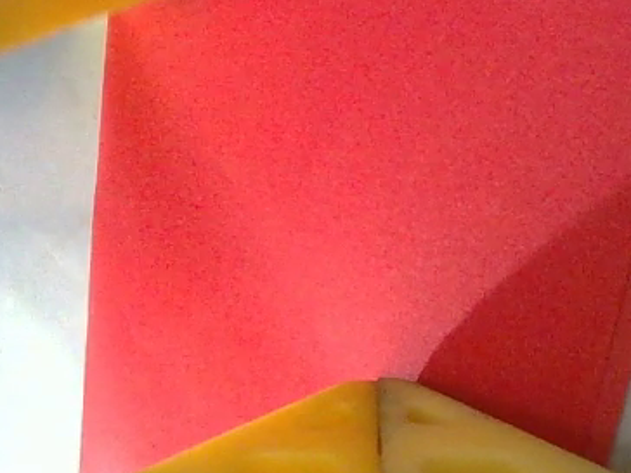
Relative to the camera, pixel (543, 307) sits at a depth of 7.7 cm.
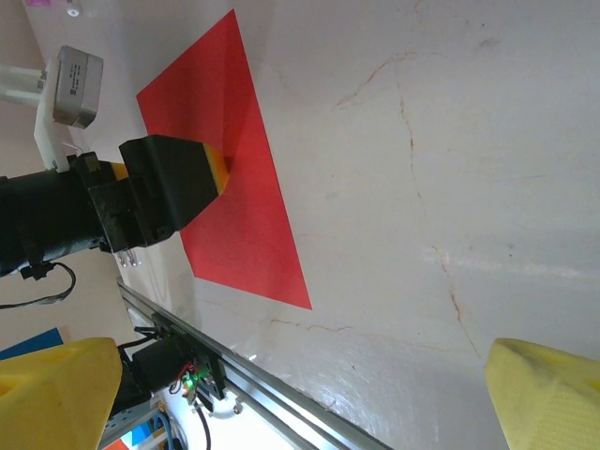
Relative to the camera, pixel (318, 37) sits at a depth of 17.6 cm.
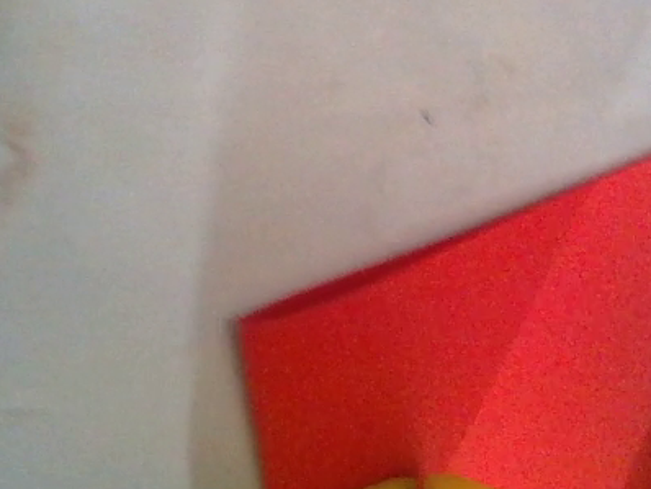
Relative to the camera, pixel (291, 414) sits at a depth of 7.5 cm.
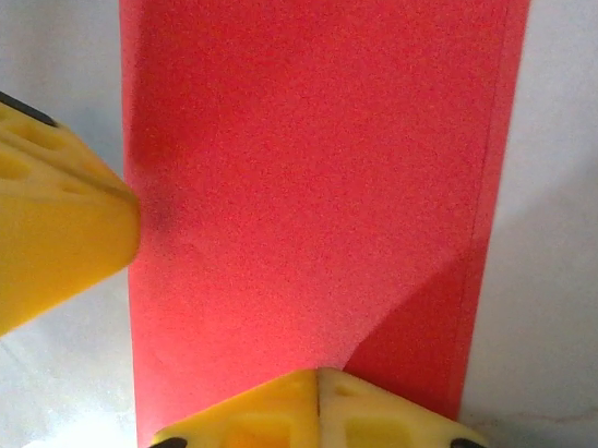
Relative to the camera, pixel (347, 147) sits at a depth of 8.2 cm.
